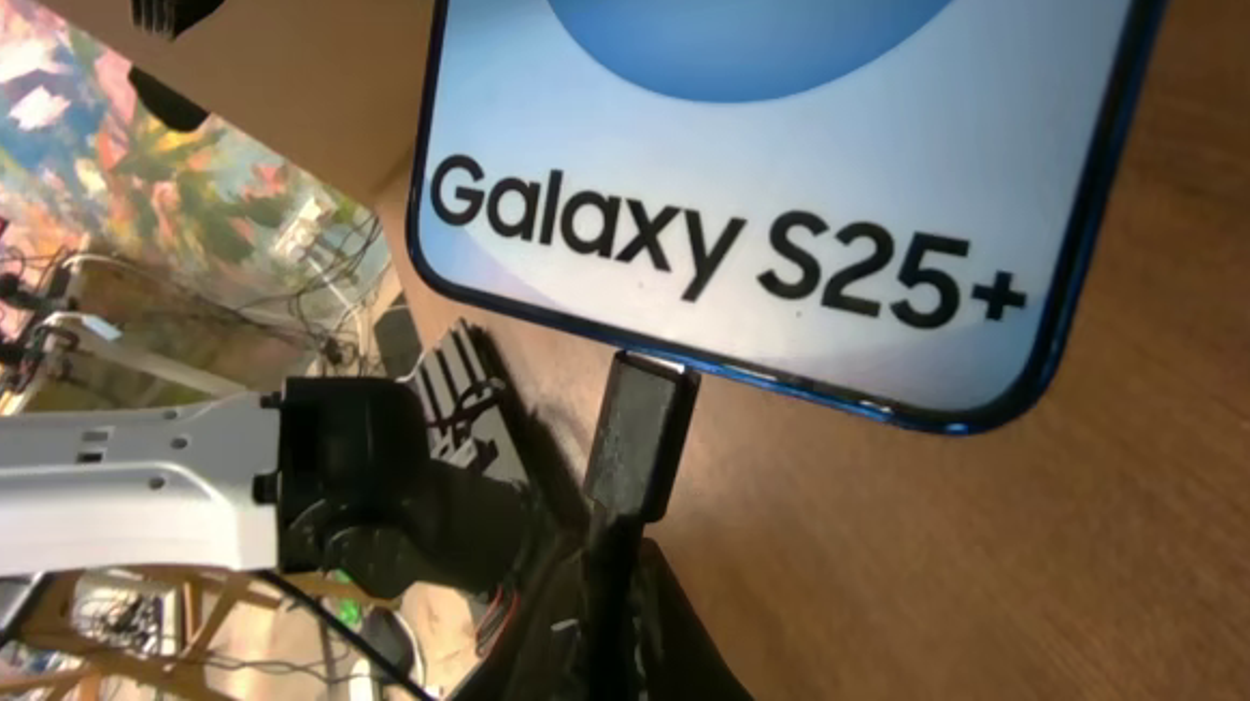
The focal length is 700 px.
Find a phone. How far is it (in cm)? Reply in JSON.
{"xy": [775, 123], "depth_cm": 6.9}
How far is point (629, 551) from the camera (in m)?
0.083
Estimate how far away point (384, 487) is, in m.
0.306
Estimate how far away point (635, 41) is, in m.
0.076
